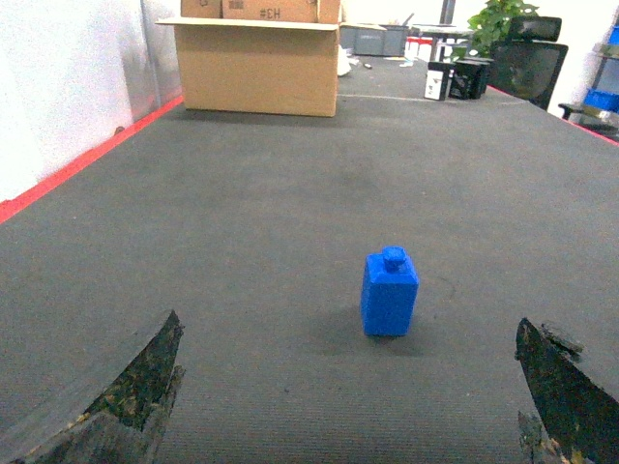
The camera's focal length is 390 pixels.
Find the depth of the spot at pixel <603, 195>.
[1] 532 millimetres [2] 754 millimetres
2
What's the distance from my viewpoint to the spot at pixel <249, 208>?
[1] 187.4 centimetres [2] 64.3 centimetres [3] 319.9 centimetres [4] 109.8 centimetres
2
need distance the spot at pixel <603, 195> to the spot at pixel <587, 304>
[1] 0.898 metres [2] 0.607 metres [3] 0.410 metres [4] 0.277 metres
3
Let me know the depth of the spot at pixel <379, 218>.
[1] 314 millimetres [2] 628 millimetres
2
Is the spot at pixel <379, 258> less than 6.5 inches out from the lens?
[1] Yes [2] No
2
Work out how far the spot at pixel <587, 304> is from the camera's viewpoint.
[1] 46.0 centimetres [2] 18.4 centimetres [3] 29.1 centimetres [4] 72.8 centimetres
1
